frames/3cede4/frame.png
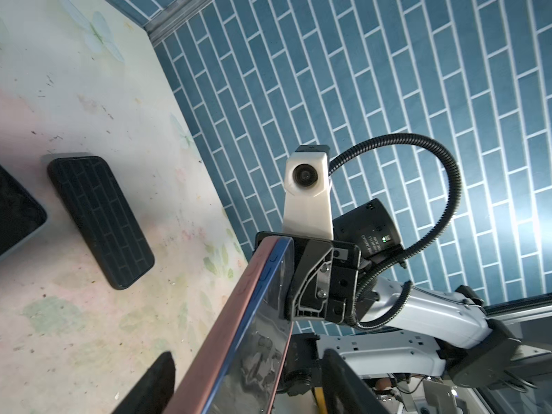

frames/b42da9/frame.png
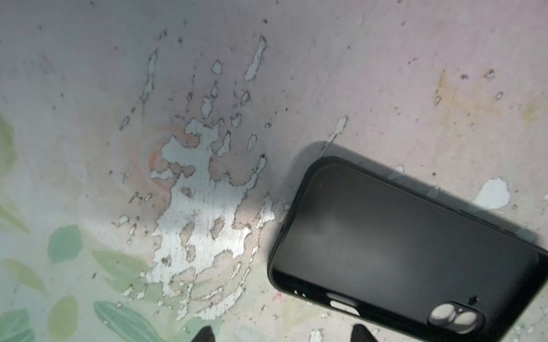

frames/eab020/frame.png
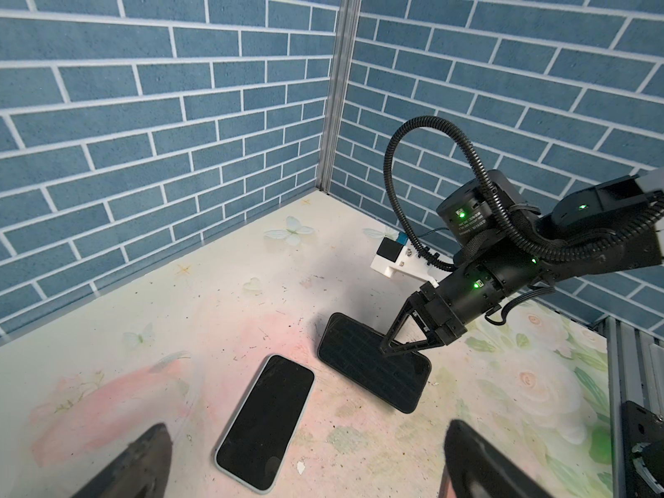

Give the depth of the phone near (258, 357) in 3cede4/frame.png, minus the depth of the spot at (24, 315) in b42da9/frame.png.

-4.1 centimeters

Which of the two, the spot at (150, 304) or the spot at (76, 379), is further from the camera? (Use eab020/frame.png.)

the spot at (150, 304)

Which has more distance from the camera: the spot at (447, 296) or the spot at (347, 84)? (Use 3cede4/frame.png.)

the spot at (347, 84)

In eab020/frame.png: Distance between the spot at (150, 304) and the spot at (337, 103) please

63.1 centimeters

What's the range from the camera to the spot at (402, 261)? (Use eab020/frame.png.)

37.5 centimeters

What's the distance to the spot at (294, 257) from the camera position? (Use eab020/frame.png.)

58.4 centimeters

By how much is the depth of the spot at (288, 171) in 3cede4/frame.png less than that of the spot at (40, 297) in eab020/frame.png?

19.4 centimeters

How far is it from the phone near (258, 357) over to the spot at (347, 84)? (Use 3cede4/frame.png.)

64.6 centimeters

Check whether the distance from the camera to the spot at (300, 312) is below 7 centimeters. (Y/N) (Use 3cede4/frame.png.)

N

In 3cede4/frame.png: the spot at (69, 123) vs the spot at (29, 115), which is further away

the spot at (69, 123)

